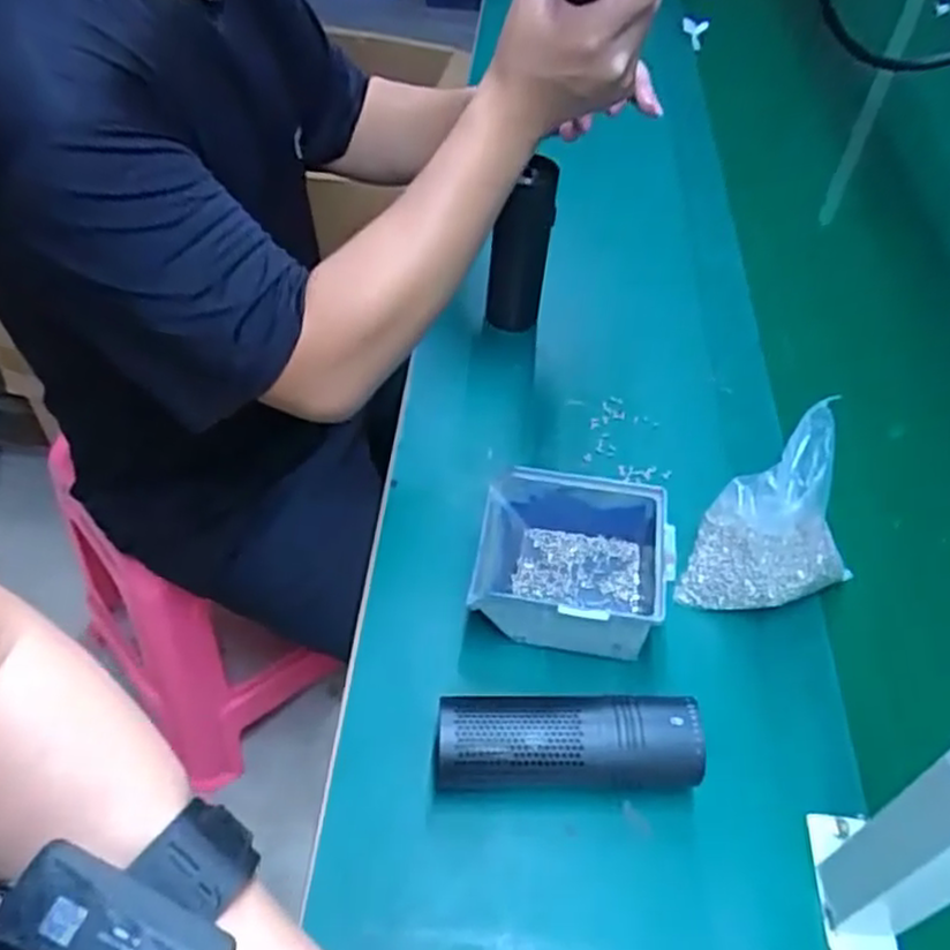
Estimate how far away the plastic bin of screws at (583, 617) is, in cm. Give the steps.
Edge pixels: (474, 563), (665, 563)
Physical span ~ 14.0 cm
Span in the image = 665 - 474 = 191 px
Focal length ~ 830 px
Depth = focal length * physical span / span in the image = 830 * 14.0 / 191 = 60.8 cm
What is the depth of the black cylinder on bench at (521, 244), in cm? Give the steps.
Edge pixels: (537, 154), (506, 332)
Physical span ~ 16.9 cm
Span in the image = sqrt((537 - 506)**2 + (332 - 154)**2) = 181 px
Depth = focal length * physical span / span in the image = 830 * 16.9 / 181 = 77.5 cm
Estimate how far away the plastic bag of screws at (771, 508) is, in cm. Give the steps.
Edge pixels: (815, 403), (814, 593)
Physical span ~ 13.9 cm
Span in the image = sqrt((815 - 814)**2 + (593 - 403)**2) = 190 px
Depth = focal length * physical span / span in the image = 830 * 13.9 / 190 = 60.7 cm
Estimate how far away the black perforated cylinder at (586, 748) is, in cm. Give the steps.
Edge pixels: (435, 743), (704, 743)
Physical span ~ 17.0 cm
Span in the image = 704 - 435 = 269 px
Depth = focal length * physical span / span in the image = 830 * 17.0 / 269 = 52.5 cm
